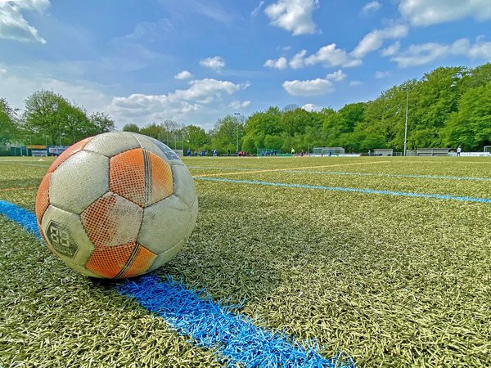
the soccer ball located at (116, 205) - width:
0.22 m
